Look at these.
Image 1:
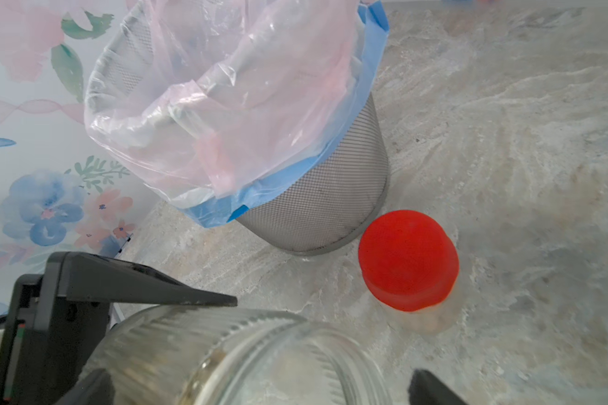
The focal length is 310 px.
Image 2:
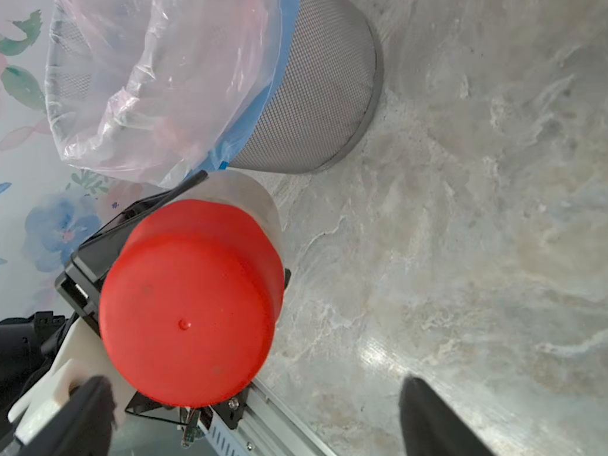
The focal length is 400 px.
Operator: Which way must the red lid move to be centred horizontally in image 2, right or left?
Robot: Right.
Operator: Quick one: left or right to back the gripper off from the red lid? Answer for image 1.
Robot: Left.
